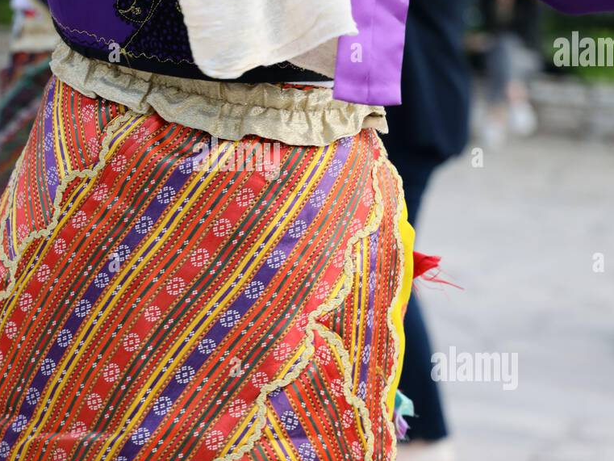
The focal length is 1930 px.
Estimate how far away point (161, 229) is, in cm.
309.9
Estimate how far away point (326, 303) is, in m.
3.098
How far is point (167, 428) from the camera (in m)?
3.090
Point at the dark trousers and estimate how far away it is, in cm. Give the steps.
Location: (415, 320)
Edges: (411, 152), (423, 438)
Size in pixels = √((423 − 411)² + (438 − 152)²) = 286 px
True size ≈ 66.7 cm
Depth = focal length × true size ÷ size in pixels = 1930 × 66.7 ÷ 286 = 450.1 cm
